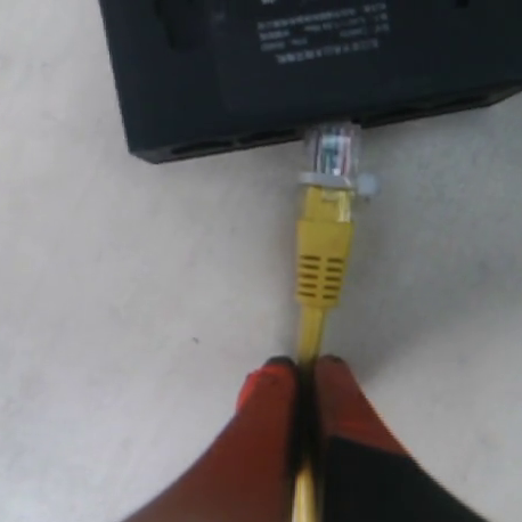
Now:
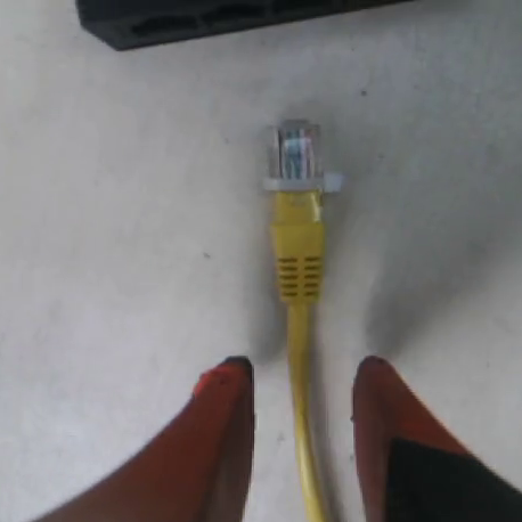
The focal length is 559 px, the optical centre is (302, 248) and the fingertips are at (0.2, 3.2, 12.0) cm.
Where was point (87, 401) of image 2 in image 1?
[51, 481]
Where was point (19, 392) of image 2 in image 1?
out of view
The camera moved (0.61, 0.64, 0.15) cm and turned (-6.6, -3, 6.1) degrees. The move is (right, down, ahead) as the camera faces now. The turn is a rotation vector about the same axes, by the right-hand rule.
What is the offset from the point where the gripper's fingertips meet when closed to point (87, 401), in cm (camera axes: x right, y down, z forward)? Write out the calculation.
Match in image 1: (51, 481)
Lens distortion: small
Corrected for the turn = (51, 481) rotated by (6.6, 3, -6.1) degrees = (116, 427)
Disparity in x = 116 - 87 = 29 px
Pixels from centre = 116 - 302 = -186 px
Depth = (focal length × move right - pixels from centre × move ahead) / disparity = (559 × 0.61 - (-186) × 0.15) / 29 = (340.99 - (-27.9)) / 29 = 368.89 / 29 = 12.7 cm
Right of the camera = (x - centre x) × depth / focal length = (87 - 302) × 12.7 / 559 = -4.9 cm
Down from the camera = (y - centre y) × depth / focal length = (401 - 248) × 12.7 / 559 = 3.5 cm
From the fingertips = (right, down, depth) - fingertips = (-4.9, 3.5, 12.7) - (0.2, 3.2, 12.0) = (-5.1, 0.3, 0.7) cm
Is that point where the fingertips would close? maybe
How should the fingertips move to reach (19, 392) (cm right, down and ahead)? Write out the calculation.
Match in image 1: out of view, so can't triangulate
Estimated depth ≈ 13.5 cm
Right of the camera ≈ -6.7 cm
Down from the camera ≈ 3.4 cm
From the fingertips = (right, down, depth) - fingertips = (-6.7, 3.4, 13.5) - (0.2, 3.2, 12.0) = (-6.9, 0.2, 1.5) cm
Is that point where the fingertips would close? no
